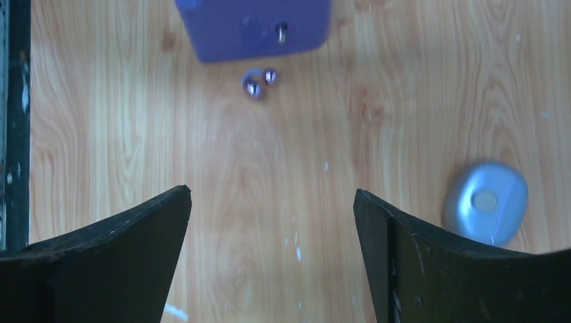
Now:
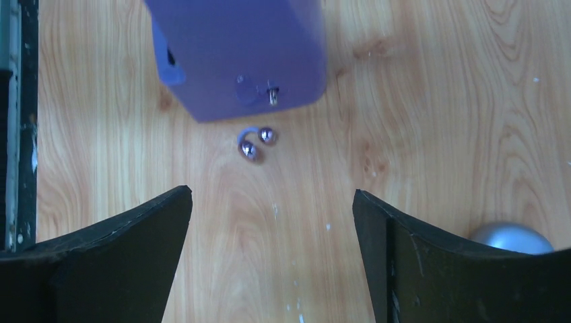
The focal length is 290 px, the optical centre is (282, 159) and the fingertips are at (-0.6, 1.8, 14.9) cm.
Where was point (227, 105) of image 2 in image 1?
[233, 47]
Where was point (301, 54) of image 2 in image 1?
out of view
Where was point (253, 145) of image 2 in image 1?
[257, 84]
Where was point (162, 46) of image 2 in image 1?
out of view
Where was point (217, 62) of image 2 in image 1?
out of view
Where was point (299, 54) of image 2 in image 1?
out of view
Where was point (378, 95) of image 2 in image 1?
[376, 45]
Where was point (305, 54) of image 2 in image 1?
out of view
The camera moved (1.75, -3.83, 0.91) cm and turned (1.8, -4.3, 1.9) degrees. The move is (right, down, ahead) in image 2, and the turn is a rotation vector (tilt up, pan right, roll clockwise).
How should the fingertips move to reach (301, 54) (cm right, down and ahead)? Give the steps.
Match in image 1: out of view, so can't triangulate
Depth by eye ~ 15.8 cm
Right of the camera = (x - centre x) * depth / focal length = (301 - 282) * 15.8 / 290 = 1.0 cm
Down from the camera = (y - centre y) * depth / focal length = (54 - 159) * 15.8 / 290 = -5.7 cm
Offset = (right, down, depth) - fingertips = (1.0, -5.7, 15.8) - (-0.6, 1.8, 14.9) = (1.6, -7.5, 0.9) cm
Would the fingertips close on that exact spot? no
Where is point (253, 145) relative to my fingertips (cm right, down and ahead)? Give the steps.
Match in image 1: (257, 84)
Lens distortion: small
Corrected for the turn = (257, 84) rotated by (-1.8, 4.3, -1.9) degrees = (277, 94)
Disparity in y = 94 - 145 = -51 px
Pixels from centre = 94 - 159 = -65 px
Depth = (focal length * move down - pixels from centre * move ahead) / disparity = (290 * (-3.83) - (-65) * 0.91) / (-51) = (-1110.7 - (-59.15)) / (-51) = -1051.55 / (-51) = 20.6 cm
Right of the camera = (x - centre x) * depth / focal length = (253 - 282) * 20.6 / 290 = -2.1 cm
Down from the camera = (y - centre y) * depth / focal length = (145 - 159) * 20.6 / 290 = -1.0 cm
Offset = (right, down, depth) - fingertips = (-2.1, -1.0, 20.6) - (-0.6, 1.8, 14.9) = (-1.5, -2.8, 5.7) cm
Would the fingertips close on that exact spot? no
